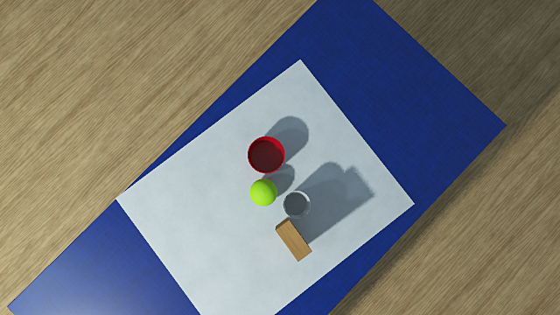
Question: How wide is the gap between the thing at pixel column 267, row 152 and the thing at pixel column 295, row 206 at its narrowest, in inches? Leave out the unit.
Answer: 2

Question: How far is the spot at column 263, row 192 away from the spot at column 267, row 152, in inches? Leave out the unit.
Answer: 4

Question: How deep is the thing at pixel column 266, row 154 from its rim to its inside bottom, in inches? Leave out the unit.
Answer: 2

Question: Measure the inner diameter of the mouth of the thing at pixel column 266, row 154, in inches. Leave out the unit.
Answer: 3

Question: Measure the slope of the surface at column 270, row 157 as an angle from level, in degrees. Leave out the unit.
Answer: 0

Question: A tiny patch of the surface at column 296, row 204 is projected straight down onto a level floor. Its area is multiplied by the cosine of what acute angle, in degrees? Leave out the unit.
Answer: 0

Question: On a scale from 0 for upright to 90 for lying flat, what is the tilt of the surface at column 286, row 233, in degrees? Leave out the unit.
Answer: 90

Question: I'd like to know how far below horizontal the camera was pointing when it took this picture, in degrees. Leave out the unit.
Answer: 85

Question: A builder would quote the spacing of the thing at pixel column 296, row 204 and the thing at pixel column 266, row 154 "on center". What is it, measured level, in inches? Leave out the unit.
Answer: 5

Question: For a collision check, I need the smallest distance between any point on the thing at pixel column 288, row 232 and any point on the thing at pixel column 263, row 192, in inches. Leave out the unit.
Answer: 2

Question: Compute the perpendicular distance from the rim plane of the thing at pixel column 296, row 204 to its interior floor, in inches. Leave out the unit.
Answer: 3

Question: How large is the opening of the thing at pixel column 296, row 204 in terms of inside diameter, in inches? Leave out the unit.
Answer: 2

